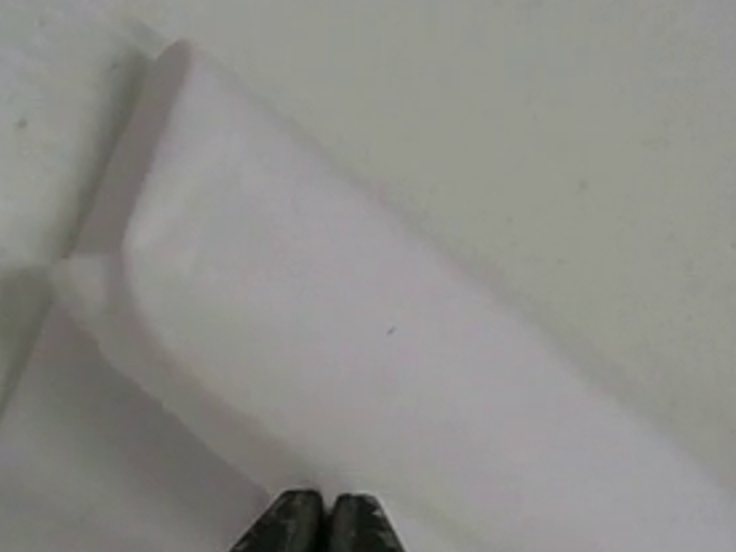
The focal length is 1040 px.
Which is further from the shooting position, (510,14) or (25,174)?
(510,14)

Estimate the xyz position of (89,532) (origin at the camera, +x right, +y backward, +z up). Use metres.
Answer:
(-0.061, -0.224, -0.056)

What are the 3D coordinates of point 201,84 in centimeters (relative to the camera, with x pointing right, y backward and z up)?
(-4.1, -26.0, 4.6)

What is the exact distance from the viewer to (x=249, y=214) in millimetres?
264

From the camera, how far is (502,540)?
12.55 inches

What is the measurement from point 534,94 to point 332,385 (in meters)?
0.152

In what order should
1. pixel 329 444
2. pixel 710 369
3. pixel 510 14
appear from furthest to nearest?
1. pixel 710 369
2. pixel 510 14
3. pixel 329 444

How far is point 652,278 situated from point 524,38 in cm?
11.4

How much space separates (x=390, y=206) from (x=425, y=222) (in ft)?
0.055

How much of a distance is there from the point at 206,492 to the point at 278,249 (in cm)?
6.5

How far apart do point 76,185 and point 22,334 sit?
3.7cm

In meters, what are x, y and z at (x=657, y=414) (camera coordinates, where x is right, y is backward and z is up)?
(0.117, -0.416, -0.056)

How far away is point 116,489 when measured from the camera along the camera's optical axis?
0.754 feet

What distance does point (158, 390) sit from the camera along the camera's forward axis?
241 mm

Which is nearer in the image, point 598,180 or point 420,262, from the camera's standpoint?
point 420,262

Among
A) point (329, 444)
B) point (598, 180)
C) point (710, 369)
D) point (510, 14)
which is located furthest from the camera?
point (710, 369)

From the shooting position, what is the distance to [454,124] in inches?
13.42

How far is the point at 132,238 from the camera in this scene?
233mm

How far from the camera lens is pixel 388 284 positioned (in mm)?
303

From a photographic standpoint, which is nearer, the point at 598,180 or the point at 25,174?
the point at 25,174

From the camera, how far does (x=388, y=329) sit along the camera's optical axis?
0.982ft

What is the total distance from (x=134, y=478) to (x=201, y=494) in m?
0.019

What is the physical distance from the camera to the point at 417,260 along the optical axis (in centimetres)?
31.2
